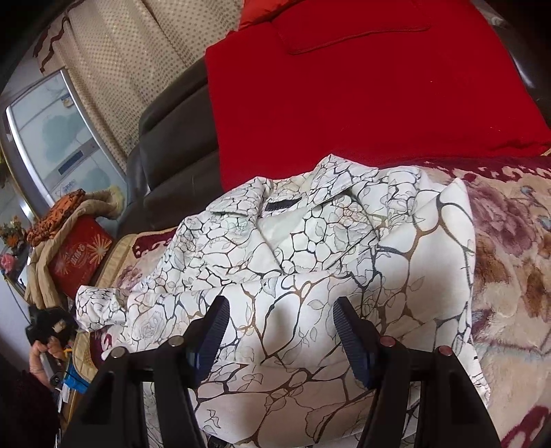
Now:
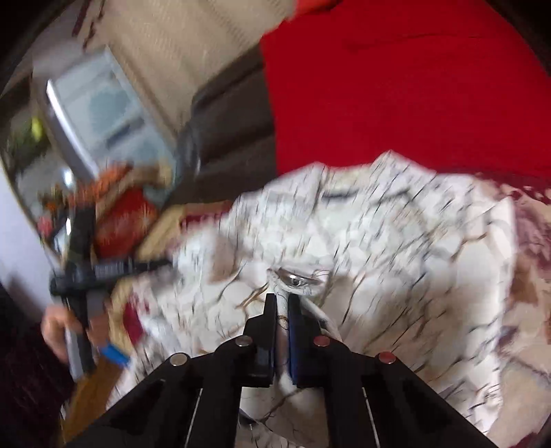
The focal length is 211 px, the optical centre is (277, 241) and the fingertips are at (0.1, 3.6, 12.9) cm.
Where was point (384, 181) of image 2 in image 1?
[326, 182]
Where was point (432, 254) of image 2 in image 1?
[383, 250]
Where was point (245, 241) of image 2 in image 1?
[191, 263]
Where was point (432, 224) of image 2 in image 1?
[379, 219]
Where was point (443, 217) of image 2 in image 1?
[390, 209]
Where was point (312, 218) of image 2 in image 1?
[256, 229]
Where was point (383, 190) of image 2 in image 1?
[326, 191]
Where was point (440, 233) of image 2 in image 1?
[389, 226]
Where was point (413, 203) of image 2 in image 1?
[357, 200]
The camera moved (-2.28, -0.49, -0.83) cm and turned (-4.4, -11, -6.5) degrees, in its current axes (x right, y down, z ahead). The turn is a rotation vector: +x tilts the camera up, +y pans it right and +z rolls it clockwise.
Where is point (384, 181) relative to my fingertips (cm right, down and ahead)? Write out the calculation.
Match in image 1: (326, 182)
Lens distortion: too large to triangulate
Estimated depth ≈ 27.5 cm
Right of the camera ≈ 15.9 cm
Down from the camera ≈ -9.0 cm
From the fingertips = (right, down, depth) − fingertips = (15.9, -9.0, 27.5) − (0.1, 3.6, 12.9) = (15.8, -12.6, 14.6) cm
Would closing now pinch that exact spot? no
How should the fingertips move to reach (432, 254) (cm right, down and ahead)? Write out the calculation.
Match in image 1: (383, 250)
Lens distortion: too large to triangulate
Estimated depth ≈ 16.8 cm
Right of the camera ≈ 15.4 cm
Down from the camera ≈ 1.3 cm
From the fingertips = (right, down, depth) − fingertips = (15.4, 1.3, 16.8) − (0.1, 3.6, 12.9) = (15.3, -2.3, 3.9) cm
Would closing now pinch that exact spot? no
